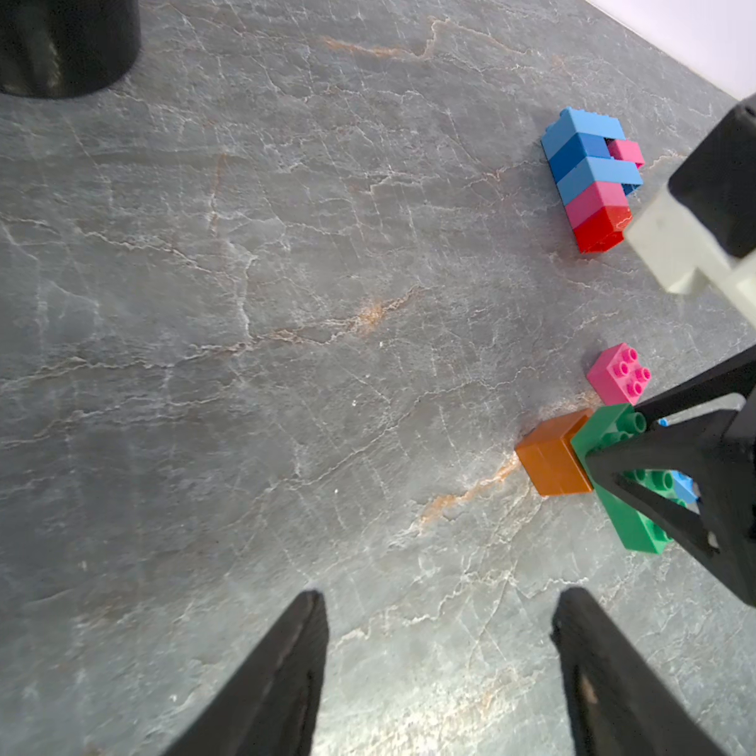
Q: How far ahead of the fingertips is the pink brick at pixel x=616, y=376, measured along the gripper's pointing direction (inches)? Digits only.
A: 7.6
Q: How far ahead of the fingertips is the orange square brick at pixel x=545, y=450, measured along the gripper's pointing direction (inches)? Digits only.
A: 5.0
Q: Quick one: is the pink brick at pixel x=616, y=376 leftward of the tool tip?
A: No.
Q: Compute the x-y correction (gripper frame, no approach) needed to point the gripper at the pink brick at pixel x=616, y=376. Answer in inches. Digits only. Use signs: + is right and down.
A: [4.9, 1.7]
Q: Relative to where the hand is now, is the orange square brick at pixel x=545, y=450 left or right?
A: right
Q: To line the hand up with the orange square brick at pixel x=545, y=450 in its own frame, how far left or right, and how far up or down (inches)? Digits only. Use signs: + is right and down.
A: [2.4, 2.0]
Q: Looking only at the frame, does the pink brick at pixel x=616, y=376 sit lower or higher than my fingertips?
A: Higher.
